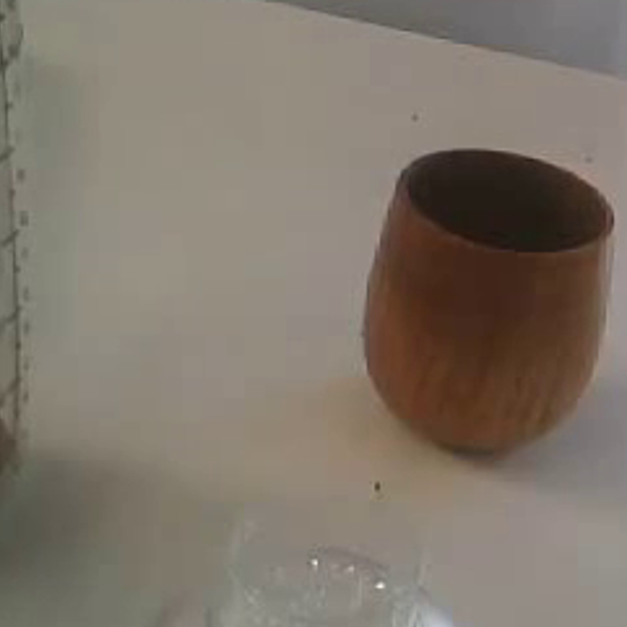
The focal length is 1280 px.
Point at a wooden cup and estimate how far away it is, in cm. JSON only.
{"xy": [490, 269], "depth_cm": 36.5}
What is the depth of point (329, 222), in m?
0.53
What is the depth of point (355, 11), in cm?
75.5
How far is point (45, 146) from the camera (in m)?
0.54
